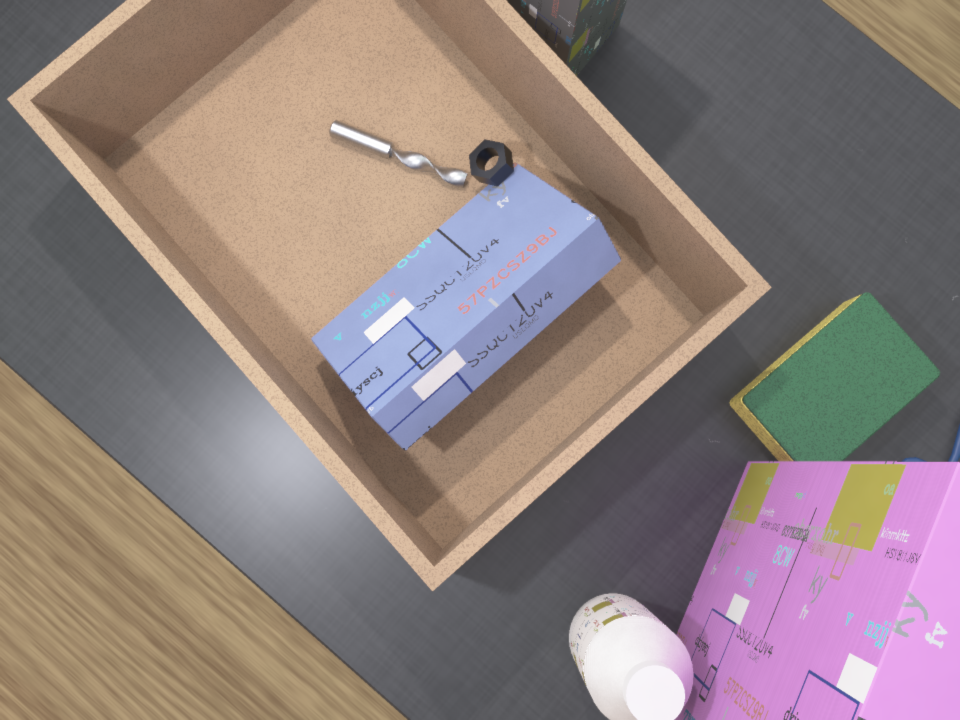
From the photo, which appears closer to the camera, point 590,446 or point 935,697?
point 935,697

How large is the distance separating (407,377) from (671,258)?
0.644 feet

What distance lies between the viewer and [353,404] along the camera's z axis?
69.0 centimetres

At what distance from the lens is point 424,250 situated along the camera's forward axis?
66.5 centimetres

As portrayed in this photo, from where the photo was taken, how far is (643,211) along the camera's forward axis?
0.64m

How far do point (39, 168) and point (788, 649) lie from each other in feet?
1.91

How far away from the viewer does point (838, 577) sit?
450 millimetres

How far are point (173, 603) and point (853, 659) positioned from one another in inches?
49.85

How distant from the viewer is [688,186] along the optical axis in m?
0.71

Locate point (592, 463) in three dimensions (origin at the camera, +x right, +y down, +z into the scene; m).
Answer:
(0.077, 0.071, 0.689)

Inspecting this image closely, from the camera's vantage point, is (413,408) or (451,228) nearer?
(413,408)

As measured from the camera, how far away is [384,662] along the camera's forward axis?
26.60 inches

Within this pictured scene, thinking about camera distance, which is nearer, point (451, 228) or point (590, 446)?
point (590, 446)

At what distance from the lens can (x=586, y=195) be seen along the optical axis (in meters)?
0.70

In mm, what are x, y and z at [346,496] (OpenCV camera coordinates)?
(-91, 93, 687)

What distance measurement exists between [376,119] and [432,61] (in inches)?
2.28

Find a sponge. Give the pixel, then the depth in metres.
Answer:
(835, 385), 0.654 metres

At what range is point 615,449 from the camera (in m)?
0.69

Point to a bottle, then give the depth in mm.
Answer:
[630,660], 537 mm
